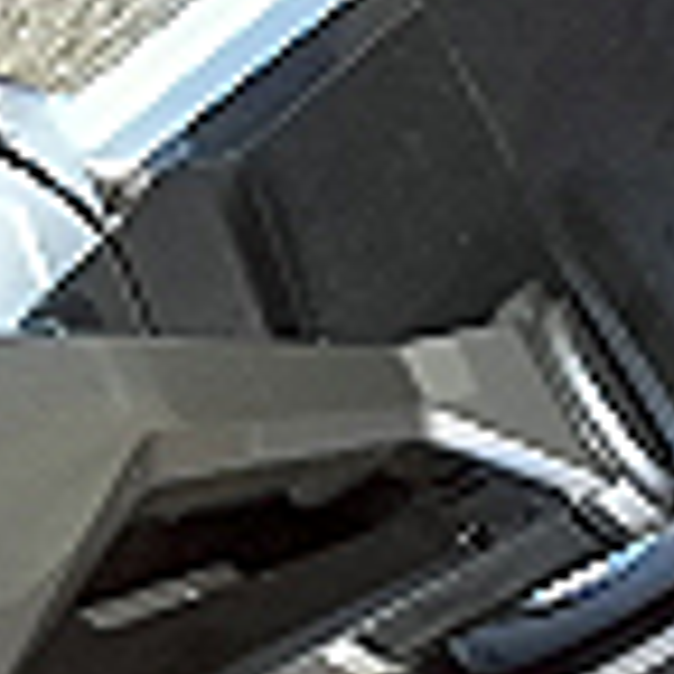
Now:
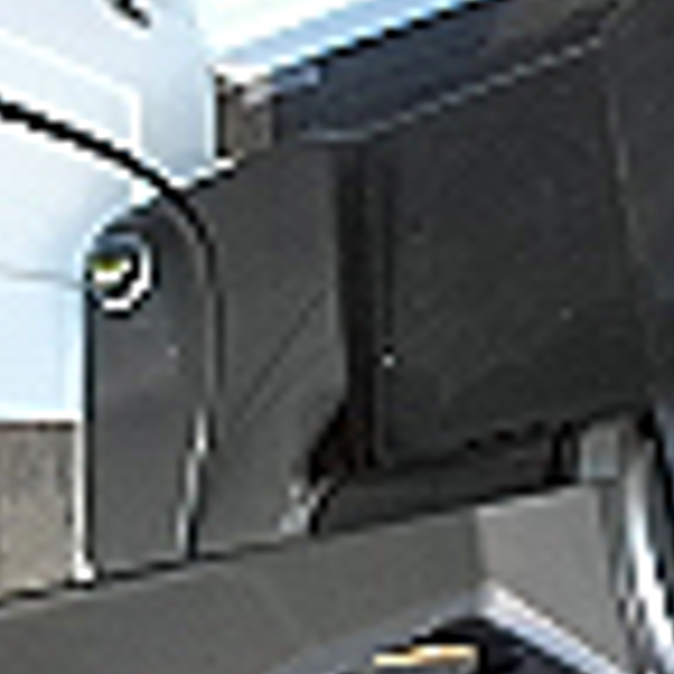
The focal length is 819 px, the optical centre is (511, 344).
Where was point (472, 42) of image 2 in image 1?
[321, 61]
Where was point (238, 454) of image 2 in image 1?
hidden
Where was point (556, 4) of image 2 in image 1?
[388, 5]
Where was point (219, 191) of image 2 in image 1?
[121, 244]
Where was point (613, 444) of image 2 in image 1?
[525, 299]
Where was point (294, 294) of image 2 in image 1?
[215, 312]
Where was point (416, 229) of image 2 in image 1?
[310, 219]
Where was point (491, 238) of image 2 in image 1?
[380, 200]
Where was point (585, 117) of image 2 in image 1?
[429, 65]
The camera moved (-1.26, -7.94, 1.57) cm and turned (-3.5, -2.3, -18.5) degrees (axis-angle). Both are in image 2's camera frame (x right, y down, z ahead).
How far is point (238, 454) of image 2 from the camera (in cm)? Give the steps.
In image 1: hidden, so can't triangulate
Depth ≈ 52.0 cm
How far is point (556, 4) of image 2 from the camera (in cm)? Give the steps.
In image 1: (388, 5)
Lens distortion: small
Corrected for the turn = (388, 5) rotated by (3.5, 2.3, 18.5) degrees = (543, -71)
Shift in y = -71 − 4 = -75 px
Pixels from centre = -71 − 344 = -415 px
Depth = (focal length × move down − pixels from centre × move ahead) / shift = (819 × (-7.94) − (-415) × 1.57) / (-75) = (-6502.86 − (-651.55)) / (-75) = -5851.31 / (-75) = 78.0 cm
